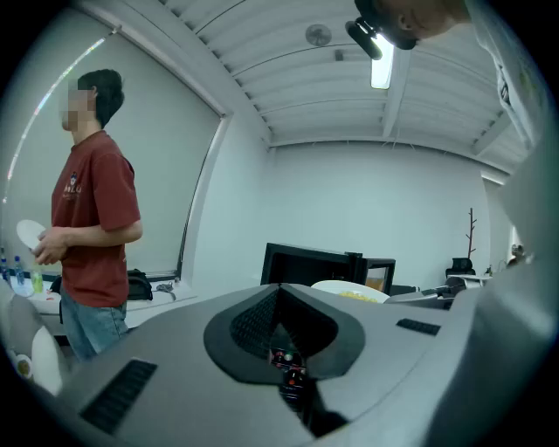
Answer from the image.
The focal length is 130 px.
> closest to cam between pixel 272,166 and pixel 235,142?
pixel 235,142
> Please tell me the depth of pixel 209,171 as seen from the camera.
1.31 m
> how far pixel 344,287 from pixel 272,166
2.29 m
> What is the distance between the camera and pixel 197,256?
1.23 m
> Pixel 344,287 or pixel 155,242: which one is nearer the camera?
pixel 344,287
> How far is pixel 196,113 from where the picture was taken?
1.13 m
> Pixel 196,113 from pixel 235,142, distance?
0.59 m
